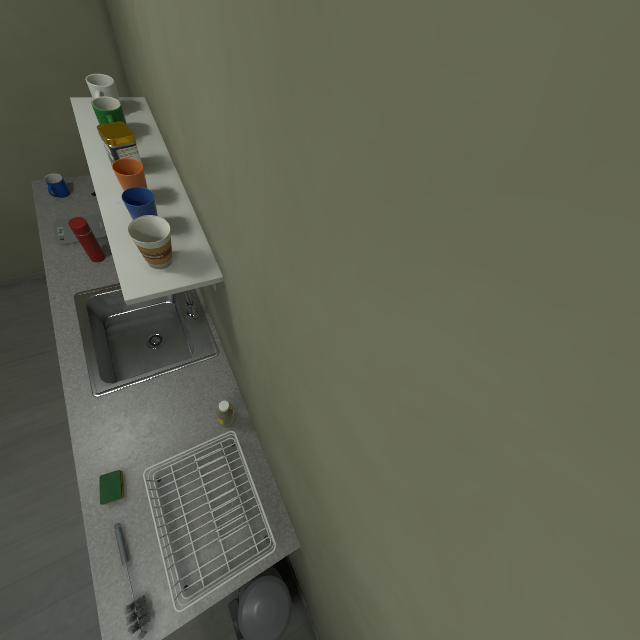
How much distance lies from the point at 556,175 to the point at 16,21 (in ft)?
7.243

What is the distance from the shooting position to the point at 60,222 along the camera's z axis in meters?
1.566

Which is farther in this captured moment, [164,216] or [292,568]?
[292,568]

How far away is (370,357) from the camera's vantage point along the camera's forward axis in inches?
10.79

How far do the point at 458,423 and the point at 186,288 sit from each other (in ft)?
2.474

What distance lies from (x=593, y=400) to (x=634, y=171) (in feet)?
0.286

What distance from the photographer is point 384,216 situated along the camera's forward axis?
0.666 ft

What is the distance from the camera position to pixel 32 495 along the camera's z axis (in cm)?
171.1

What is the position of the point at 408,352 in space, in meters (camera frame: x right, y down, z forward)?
(0.065, 0.024, 0.224)

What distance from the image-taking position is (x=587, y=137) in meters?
0.104

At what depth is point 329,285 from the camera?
30.2 cm

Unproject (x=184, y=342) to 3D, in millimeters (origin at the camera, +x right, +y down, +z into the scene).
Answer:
(-706, 117, 1583)

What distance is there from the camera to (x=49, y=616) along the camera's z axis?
1500mm

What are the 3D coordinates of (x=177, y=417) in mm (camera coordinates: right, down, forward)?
(-584, 399, 1244)

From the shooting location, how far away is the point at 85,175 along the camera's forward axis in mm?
1915

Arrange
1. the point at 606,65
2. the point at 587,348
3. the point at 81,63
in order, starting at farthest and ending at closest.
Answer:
the point at 81,63 > the point at 587,348 > the point at 606,65

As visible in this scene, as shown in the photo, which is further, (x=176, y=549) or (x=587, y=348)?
(x=176, y=549)

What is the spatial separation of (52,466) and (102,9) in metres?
2.393

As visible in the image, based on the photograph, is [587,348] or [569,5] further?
[587,348]

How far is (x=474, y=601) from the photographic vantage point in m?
0.246

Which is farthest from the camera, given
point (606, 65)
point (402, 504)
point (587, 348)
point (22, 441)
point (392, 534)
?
point (22, 441)

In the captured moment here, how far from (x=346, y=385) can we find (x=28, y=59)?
2169mm

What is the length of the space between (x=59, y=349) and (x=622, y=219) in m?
1.684
